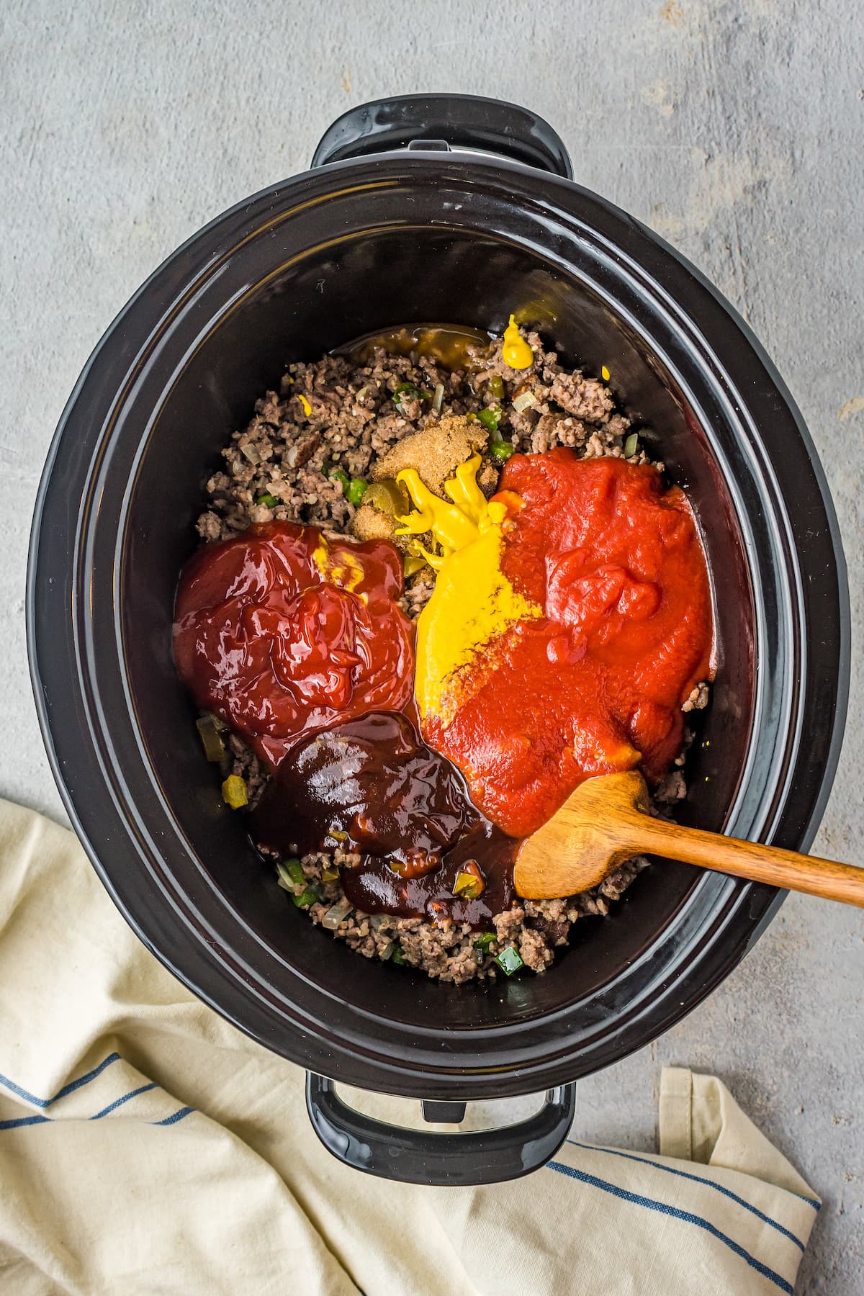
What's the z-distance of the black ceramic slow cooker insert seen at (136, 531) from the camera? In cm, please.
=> 49.5 cm
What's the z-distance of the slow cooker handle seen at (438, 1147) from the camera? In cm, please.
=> 50.7 cm
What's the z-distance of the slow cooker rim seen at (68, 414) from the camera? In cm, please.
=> 48.2 cm
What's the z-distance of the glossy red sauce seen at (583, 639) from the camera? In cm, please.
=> 51.8 cm
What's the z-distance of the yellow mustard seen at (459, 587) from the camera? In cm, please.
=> 52.9 cm
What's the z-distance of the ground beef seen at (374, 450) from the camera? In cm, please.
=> 55.6 cm
